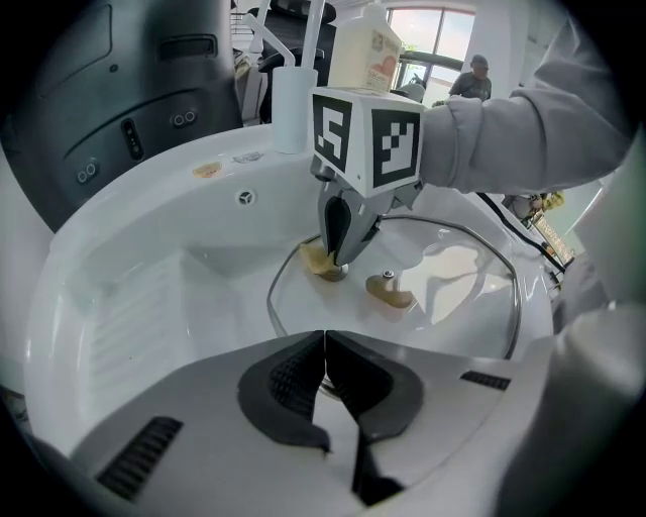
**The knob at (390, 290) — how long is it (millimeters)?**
About 58 mm.

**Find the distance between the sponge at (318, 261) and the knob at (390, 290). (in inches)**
Estimated: 4.3 in.

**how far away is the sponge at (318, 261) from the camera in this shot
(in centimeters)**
The sponge at (318, 261) sits about 22.0 cm away.

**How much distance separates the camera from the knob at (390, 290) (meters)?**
Looks like 0.193 m.

